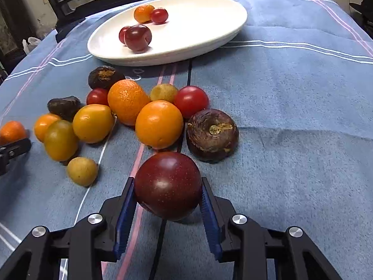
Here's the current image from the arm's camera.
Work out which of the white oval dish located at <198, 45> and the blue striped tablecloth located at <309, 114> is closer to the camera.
blue striped tablecloth
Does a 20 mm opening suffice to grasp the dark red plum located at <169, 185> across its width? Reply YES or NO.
NO
